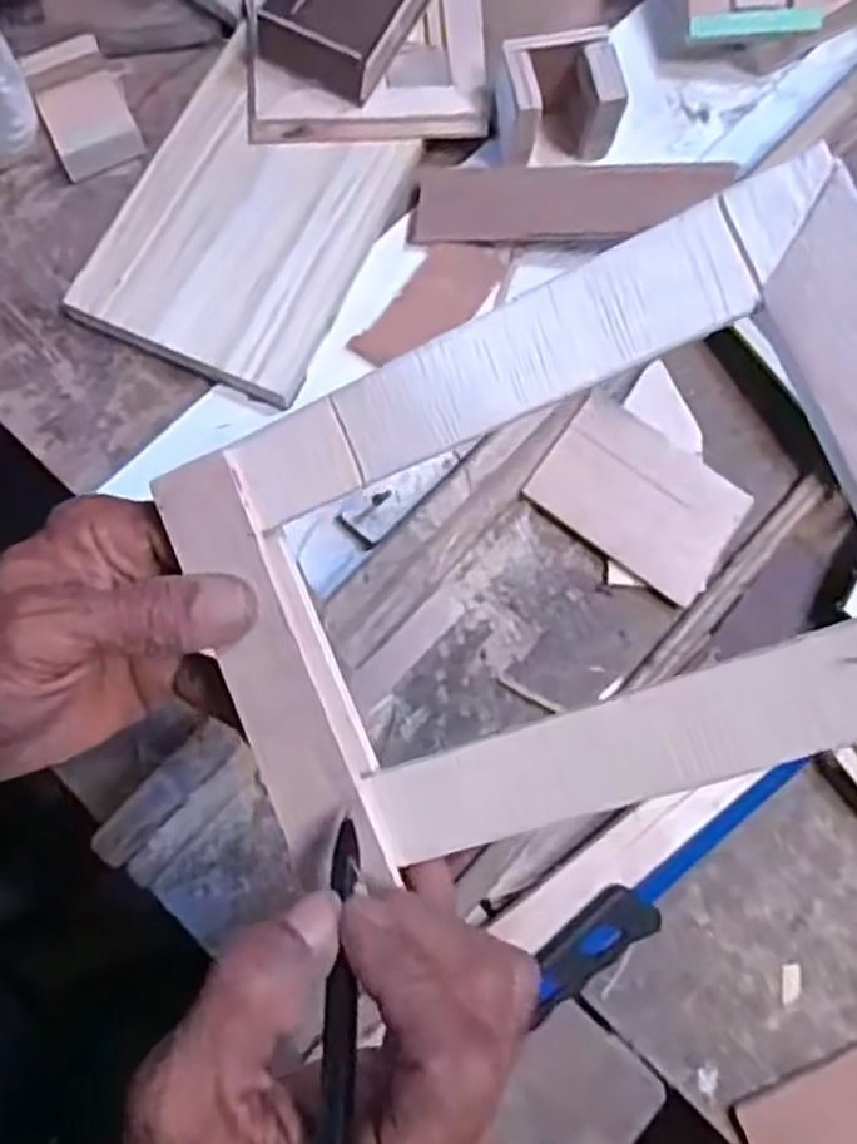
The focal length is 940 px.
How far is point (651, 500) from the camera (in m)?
0.51
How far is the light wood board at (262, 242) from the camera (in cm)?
56.2
